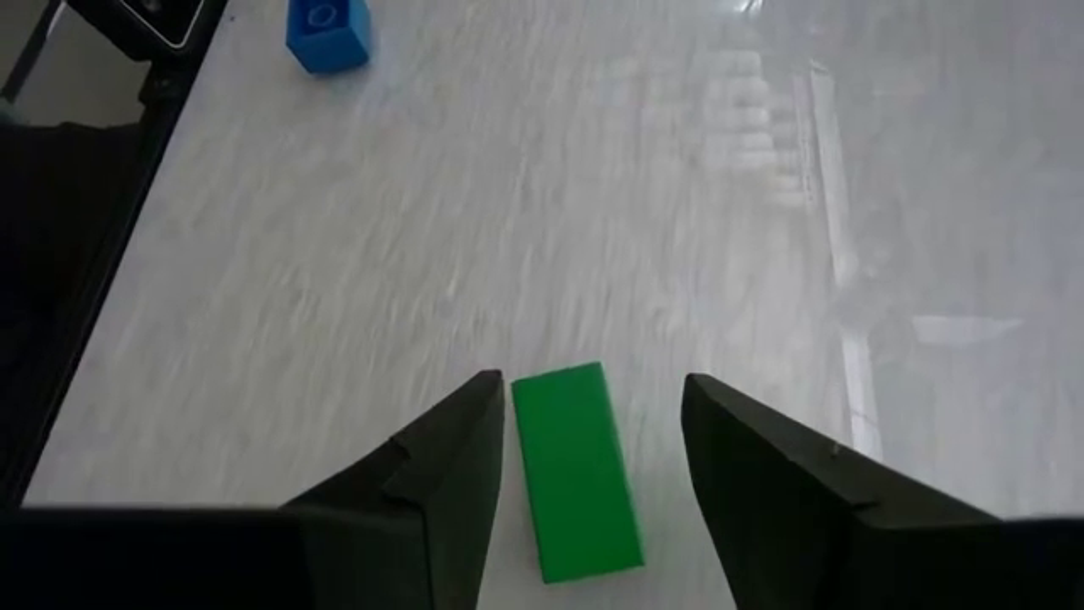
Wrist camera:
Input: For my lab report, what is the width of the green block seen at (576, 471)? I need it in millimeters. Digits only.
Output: 30
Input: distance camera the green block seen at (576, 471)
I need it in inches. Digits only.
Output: 6.5
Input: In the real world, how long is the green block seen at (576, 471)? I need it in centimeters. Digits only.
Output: 6.0
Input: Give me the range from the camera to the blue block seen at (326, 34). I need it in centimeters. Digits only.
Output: 23.9
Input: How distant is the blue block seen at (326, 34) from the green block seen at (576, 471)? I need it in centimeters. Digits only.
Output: 21.2
